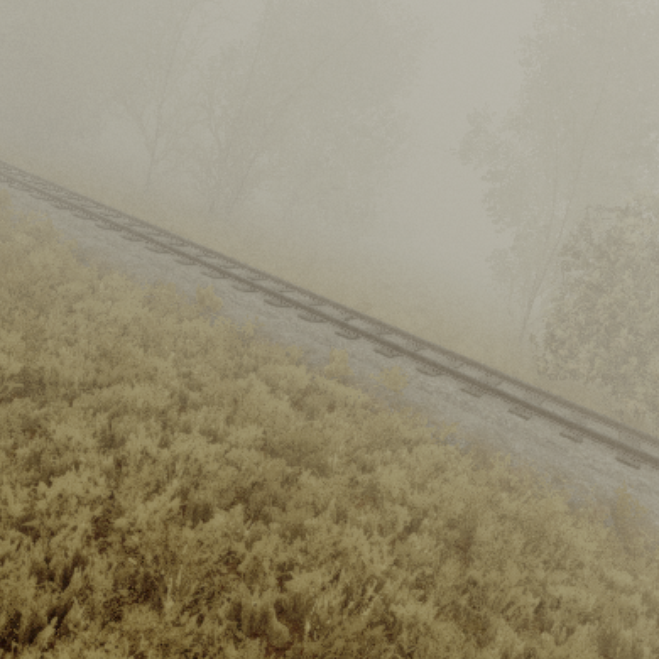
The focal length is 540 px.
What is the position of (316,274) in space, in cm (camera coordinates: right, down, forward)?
(-35, -203, 1997)

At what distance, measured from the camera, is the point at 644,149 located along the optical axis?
61.6 ft

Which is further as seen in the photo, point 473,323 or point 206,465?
point 473,323

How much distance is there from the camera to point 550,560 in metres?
6.29

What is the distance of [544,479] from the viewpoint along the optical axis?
8.04 metres

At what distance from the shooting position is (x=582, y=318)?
46.3ft

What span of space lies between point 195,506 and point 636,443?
8664 mm

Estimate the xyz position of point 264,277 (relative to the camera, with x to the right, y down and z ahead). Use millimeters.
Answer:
(-1679, -1420, 14990)

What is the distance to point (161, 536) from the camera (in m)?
4.47

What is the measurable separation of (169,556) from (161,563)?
0.13 meters

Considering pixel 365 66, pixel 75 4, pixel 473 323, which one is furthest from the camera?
pixel 75 4

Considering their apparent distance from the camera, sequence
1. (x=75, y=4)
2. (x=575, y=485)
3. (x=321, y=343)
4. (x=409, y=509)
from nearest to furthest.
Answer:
1. (x=409, y=509)
2. (x=575, y=485)
3. (x=321, y=343)
4. (x=75, y=4)

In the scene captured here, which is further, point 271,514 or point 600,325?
point 600,325

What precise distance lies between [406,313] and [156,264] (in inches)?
317

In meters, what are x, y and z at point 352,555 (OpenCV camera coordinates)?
(0.24, 2.07, 5.01)

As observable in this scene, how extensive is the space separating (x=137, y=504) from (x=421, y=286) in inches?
910

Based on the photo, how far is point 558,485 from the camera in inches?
313

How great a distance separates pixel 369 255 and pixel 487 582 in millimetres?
29522

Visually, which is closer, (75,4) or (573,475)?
(573,475)

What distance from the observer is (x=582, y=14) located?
21.3m

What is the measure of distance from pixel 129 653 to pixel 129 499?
1.77 m

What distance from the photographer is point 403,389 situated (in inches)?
388

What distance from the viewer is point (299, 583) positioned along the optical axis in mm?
4547
